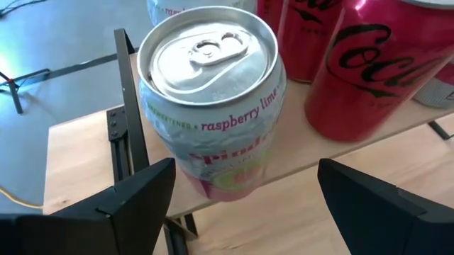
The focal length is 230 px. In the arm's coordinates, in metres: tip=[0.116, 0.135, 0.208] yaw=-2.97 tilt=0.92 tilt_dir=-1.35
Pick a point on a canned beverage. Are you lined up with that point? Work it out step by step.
Canned beverage: at (213, 81)
Spot straight below the gripper: (247, 237)
Gap right in the picture ≈ -0.013 m
Gap up in the picture ≈ 0.019 m
Picture right, in the arm's axes = (cos(yaw), sin(yaw)) = (cos(-2.97), sin(-2.97)) = (-0.985, -0.171)
Picture up, in the arm's axes = (-sin(yaw), cos(yaw)) = (0.171, -0.985)
Move = gap right · picture right + gap up · picture up = -0.013 · (-0.985, -0.171) + 0.019 · (0.171, -0.985) = (0.016, -0.016) m
New position = tip + move = (0.116, 0.135) + (0.016, -0.016) = (0.132, 0.119) m
Length of the move = √(0.016² + (-0.016)²) = 0.023 m
Lined up (within 0.02 m)? 0.023 ≥ 0.02, so no
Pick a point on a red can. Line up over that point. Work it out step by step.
Red can: at (391, 47)
Spot straight below the gripper: (247, 237)
Gap right in the picture ≈ 0.071 m
Gap up in the picture ≈ 0.050 m
Picture right, in the arm's axes = (cos(yaw), sin(yaw)) = (cos(-2.97), sin(-2.97)) = (-0.985, -0.171)
Picture up, in the arm's axes = (-sin(yaw), cos(yaw)) = (0.171, -0.985)
Move = gap right · picture right + gap up · picture up = 0.071 · (-0.985, -0.171) + 0.050 · (0.171, -0.985) = (-0.061, -0.061) m
New position = tip + move = (0.116, 0.135) + (-0.061, -0.061) = (0.055, 0.074) m
Length of the move = √((-0.061)² + (-0.061)²) = 0.086 m
Lined up already (within 0.02 m)? 0.086 ≥ 0.02, so no
